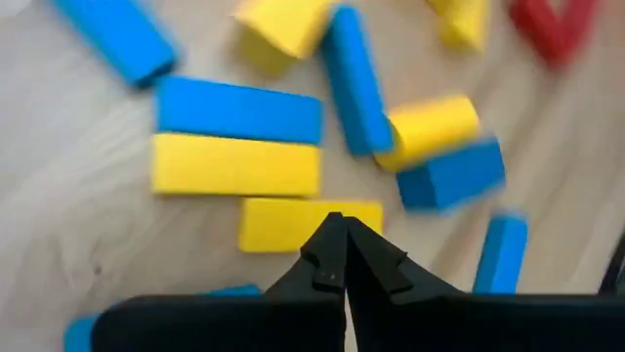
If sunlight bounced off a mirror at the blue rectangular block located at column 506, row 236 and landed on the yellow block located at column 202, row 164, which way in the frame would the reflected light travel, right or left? left
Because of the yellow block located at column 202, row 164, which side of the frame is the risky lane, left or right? left
